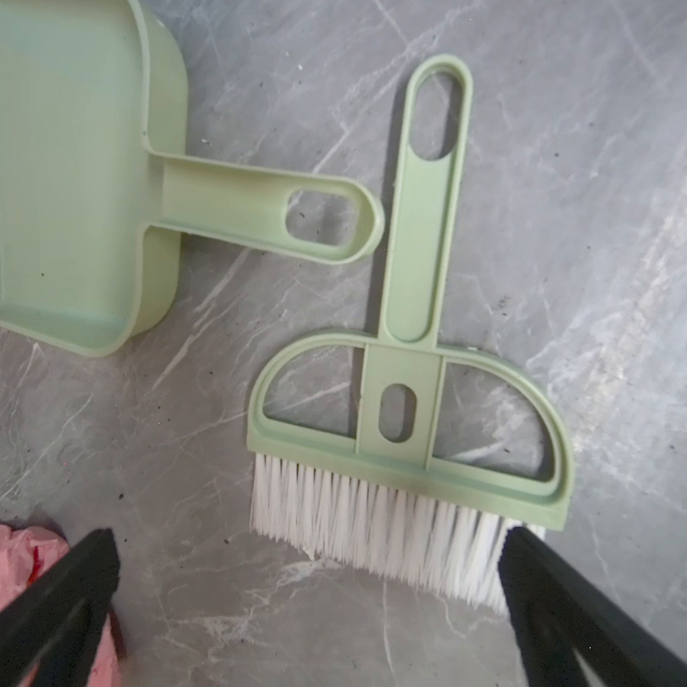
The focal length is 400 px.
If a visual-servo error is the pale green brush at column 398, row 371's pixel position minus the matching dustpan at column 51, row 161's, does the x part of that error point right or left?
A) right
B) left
A) right

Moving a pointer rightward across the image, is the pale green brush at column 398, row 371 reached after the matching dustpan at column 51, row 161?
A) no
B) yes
B) yes

